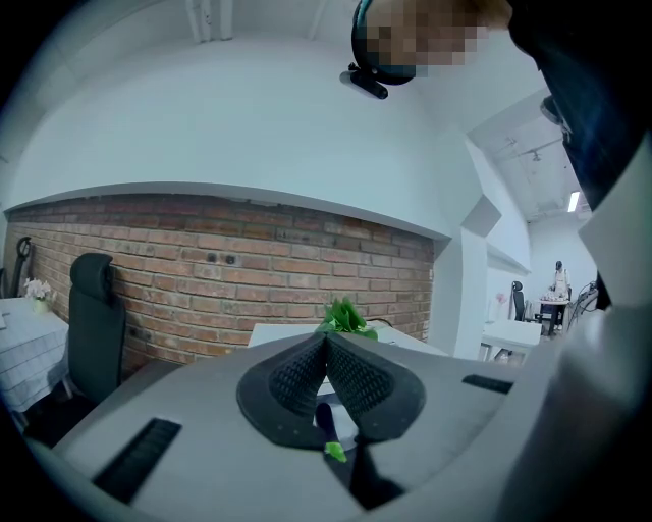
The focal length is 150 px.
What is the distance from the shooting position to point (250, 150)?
1.359 ft

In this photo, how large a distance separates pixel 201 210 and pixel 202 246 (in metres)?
0.14

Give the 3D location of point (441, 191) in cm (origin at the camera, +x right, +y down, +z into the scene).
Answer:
(66.8, -39.6, 72.0)

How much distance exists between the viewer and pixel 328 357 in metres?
0.10

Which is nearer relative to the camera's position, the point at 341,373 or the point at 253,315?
the point at 341,373

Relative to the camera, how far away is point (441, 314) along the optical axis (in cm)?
72.1

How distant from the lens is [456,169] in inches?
25.60

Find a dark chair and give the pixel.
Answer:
(93,316)

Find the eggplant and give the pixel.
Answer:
(324,419)

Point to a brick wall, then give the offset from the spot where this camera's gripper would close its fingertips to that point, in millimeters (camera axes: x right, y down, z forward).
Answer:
[204,274], offset (-442, 1, 356)

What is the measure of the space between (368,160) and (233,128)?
0.53m

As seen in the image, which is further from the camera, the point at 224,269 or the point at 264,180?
the point at 224,269

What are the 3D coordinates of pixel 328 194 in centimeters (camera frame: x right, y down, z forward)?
(0.9, -21.9, 48.9)

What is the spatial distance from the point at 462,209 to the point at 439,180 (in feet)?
0.71

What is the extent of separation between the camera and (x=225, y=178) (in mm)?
388

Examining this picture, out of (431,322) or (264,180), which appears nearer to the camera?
(264,180)

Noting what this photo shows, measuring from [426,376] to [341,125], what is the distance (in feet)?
2.59

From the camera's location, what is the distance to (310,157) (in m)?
0.48

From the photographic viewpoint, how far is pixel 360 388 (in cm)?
7.0

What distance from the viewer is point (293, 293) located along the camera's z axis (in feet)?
1.86
